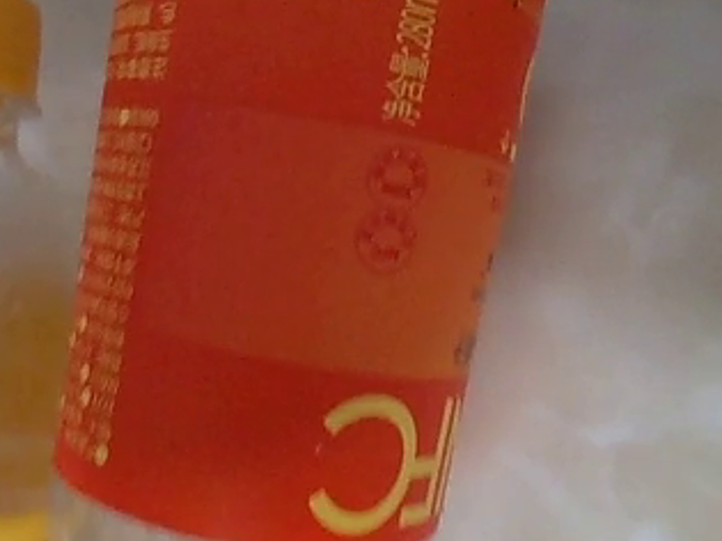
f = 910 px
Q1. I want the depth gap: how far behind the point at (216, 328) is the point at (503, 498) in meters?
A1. 0.050

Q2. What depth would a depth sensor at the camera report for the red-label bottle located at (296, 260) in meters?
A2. 0.103

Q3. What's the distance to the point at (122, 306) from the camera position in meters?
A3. 0.109

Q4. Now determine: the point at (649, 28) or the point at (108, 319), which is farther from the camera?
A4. point at (649, 28)

